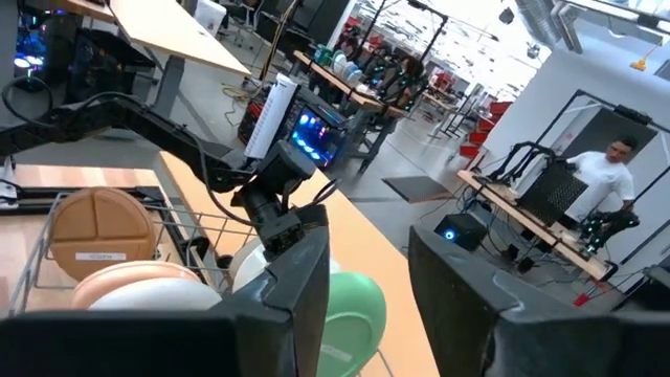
Depth of point (x=463, y=235) from the viewer?

2.48 m

Depth of point (x=134, y=114) from the viewer?

0.52 m

Depth of point (x=269, y=20) from the viewer?

3.58 m

Depth of point (x=488, y=150) from the viewer?

4.83 m

Depth of point (x=281, y=295) from the viewer?

0.06 m

Depth of point (x=653, y=164) from the viewer?

3.17 m

Would point (x=423, y=359) be more than 2 m from the camera in this shot? Yes or no?

no

Distance, point (x=423, y=359) to point (x=281, y=295)?

0.98 m

